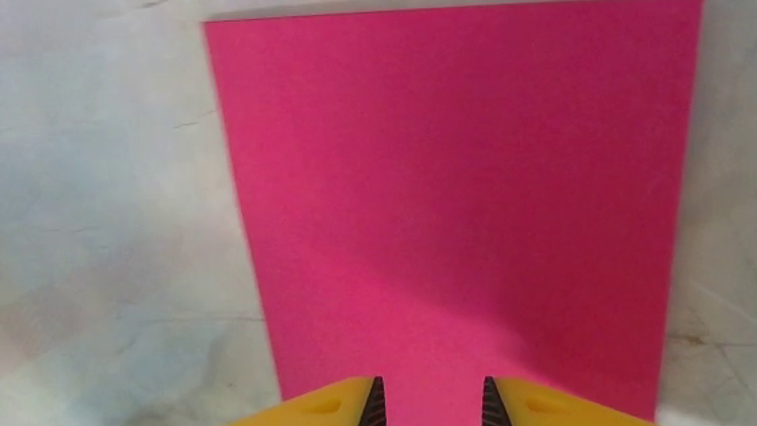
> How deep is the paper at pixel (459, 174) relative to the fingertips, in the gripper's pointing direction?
Still 20mm.
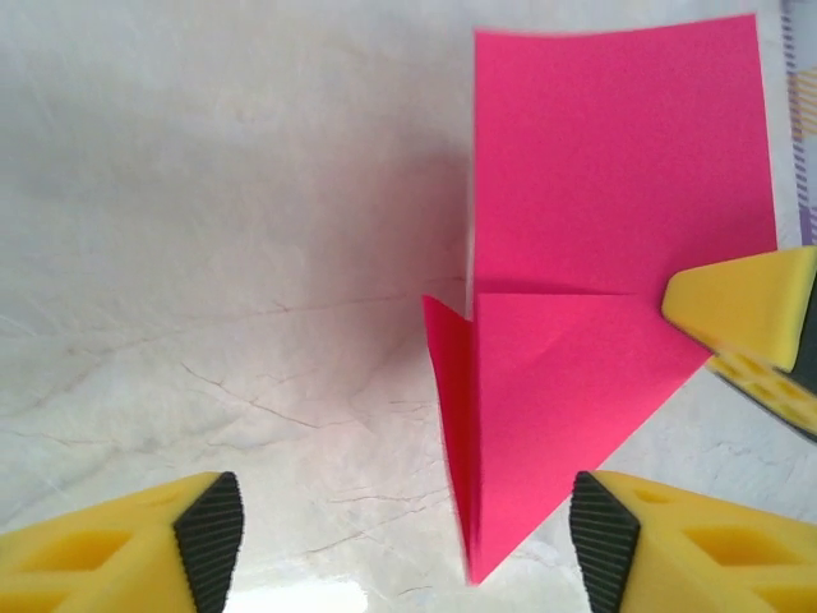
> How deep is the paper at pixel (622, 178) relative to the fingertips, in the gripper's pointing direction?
Still 98mm.
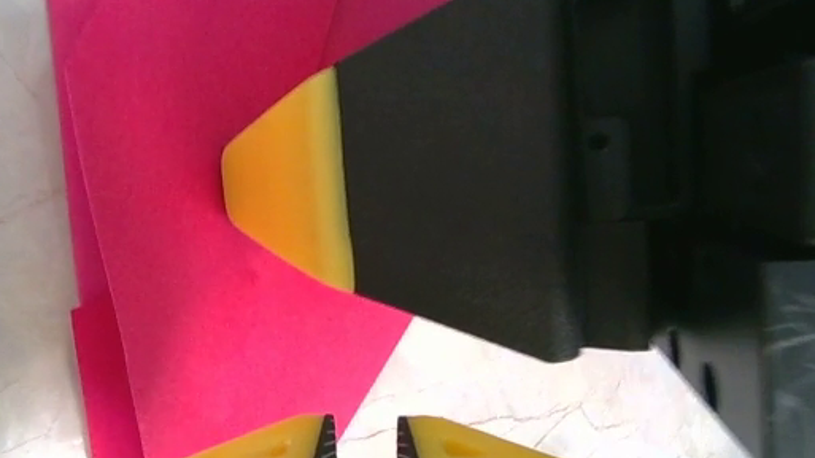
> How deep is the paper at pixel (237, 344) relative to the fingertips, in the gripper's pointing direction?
Still 38mm.
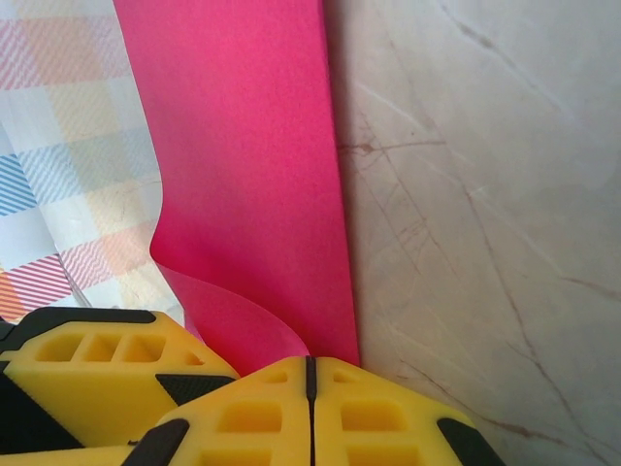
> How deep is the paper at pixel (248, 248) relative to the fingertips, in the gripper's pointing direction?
Still 24mm.
